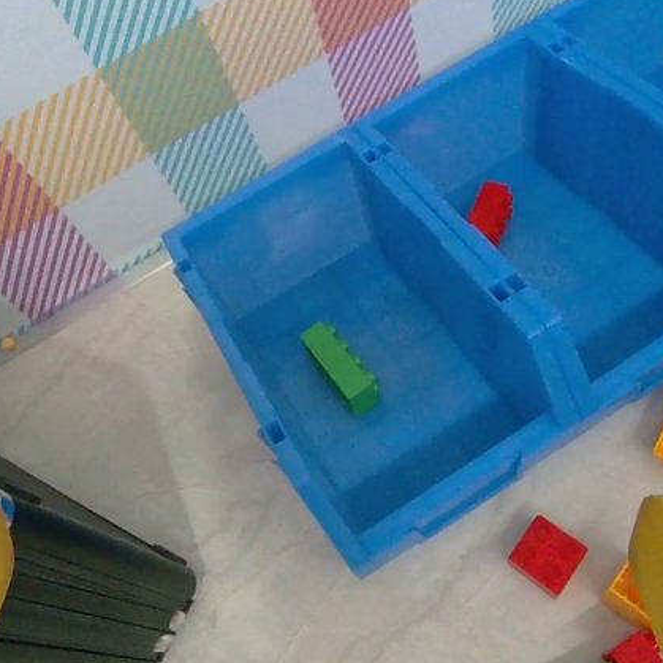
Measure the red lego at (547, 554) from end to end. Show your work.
True size ≈ 3.2 cm
Edges: (531, 579), (563, 532)
Size in the image = √((563 − 531)² + (579 − 532)²) = 57 px
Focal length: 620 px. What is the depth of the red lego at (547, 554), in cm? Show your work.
Distance from the camera = focal length × true size ÷ size in the image = 620 × 3.2 ÷ 57 = 34.8 cm
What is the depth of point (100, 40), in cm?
44.0
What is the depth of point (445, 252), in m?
0.364
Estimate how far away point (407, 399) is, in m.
0.431
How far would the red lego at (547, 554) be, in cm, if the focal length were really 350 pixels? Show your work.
Distance from the camera = focal length × true size ÷ size in the image = 350 × 3.2 ÷ 57 = 19.6 cm
